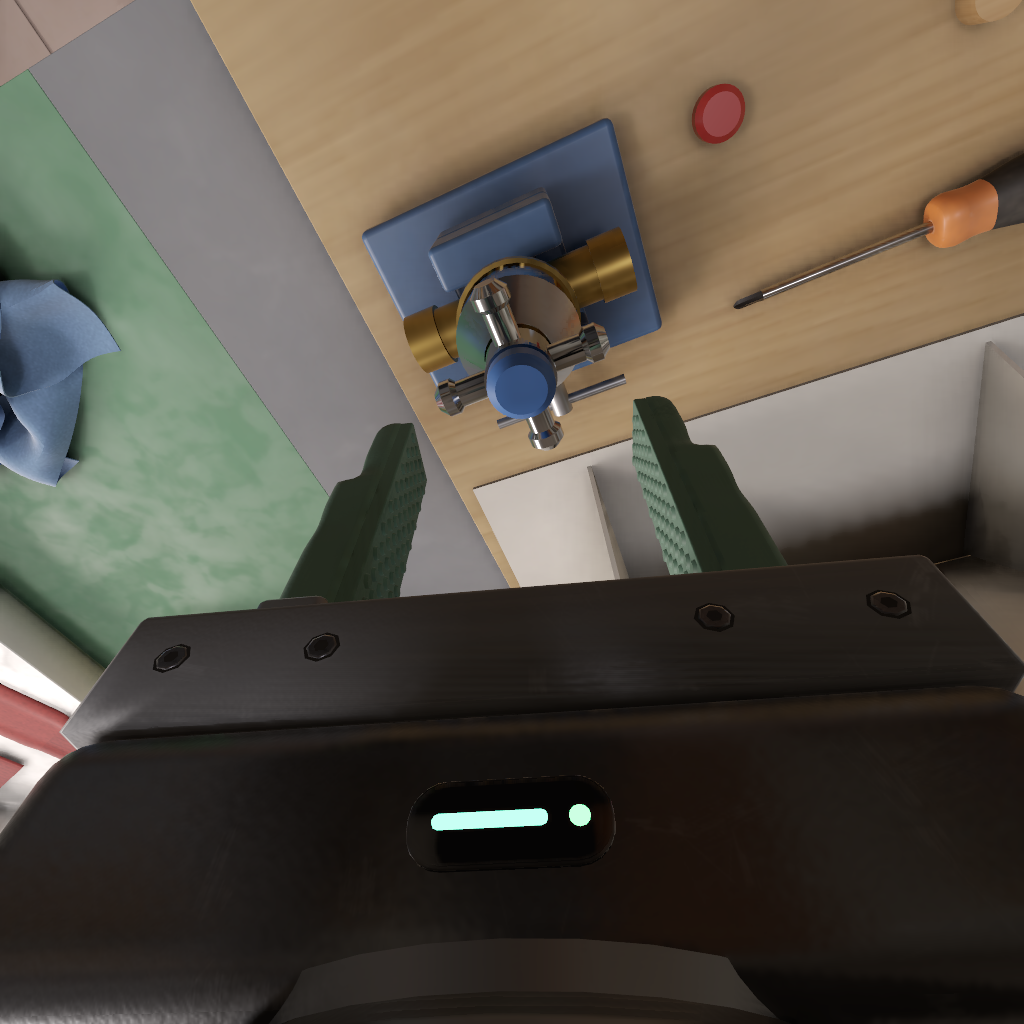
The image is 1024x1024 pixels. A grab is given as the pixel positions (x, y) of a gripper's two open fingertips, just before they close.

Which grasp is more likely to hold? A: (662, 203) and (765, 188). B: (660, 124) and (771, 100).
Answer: B

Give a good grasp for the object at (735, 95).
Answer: [[708, 168], [722, 54]]

